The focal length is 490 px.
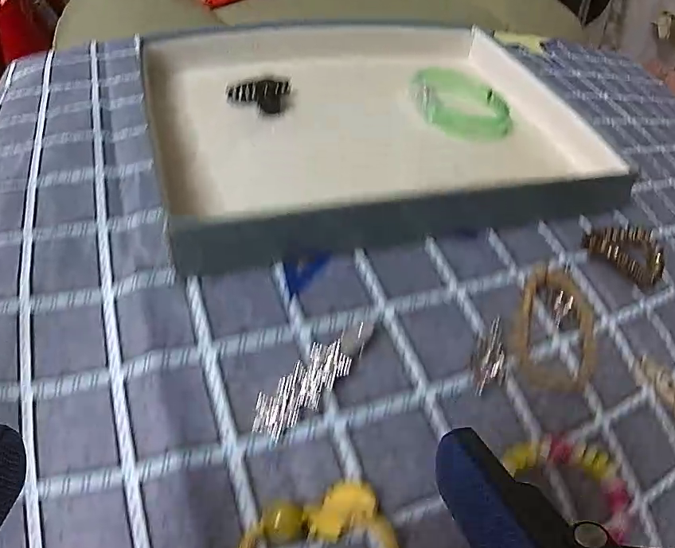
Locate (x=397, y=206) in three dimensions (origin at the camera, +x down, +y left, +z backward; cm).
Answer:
(-2.9, -2.7, -21.5)

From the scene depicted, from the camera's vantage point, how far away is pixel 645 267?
255 millimetres

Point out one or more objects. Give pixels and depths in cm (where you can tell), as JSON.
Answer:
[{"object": "shallow rectangular tray", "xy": [397, 214], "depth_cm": 22.0}, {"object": "grey checked cloth", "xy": [80, 380], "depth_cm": 17.0}, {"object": "translucent green bangle", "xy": [462, 104]}, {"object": "small black clip", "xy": [259, 94], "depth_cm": 29.1}]

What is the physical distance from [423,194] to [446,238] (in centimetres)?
4.3

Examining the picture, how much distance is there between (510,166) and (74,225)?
261 millimetres

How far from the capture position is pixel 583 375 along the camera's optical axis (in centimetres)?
20.3

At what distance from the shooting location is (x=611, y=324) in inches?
9.04

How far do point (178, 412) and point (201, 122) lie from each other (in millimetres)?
190

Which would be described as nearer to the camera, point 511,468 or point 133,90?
point 511,468

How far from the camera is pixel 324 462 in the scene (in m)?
0.166

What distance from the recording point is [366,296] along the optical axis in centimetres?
21.8

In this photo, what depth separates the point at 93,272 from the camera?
0.204 metres

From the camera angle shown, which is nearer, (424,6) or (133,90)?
(133,90)

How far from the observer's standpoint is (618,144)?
1.198 feet

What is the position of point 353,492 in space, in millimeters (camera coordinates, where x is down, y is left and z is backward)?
(73, -8, -155)

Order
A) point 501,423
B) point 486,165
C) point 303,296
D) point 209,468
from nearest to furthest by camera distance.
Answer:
point 209,468 < point 501,423 < point 303,296 < point 486,165

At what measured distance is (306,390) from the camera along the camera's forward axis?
0.184 meters

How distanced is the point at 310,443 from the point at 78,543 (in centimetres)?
9.0
